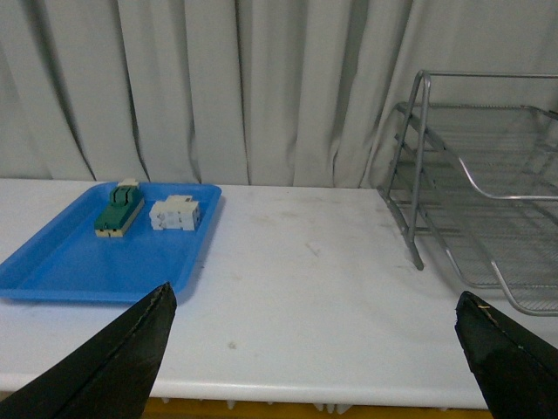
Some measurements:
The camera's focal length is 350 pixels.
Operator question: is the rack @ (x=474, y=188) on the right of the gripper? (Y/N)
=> Y
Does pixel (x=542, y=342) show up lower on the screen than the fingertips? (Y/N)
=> Y
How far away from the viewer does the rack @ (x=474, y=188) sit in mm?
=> about 402 millimetres
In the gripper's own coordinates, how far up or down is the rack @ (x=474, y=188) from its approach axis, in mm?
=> down by 106 millimetres
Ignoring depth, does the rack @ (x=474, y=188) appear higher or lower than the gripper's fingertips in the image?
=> higher
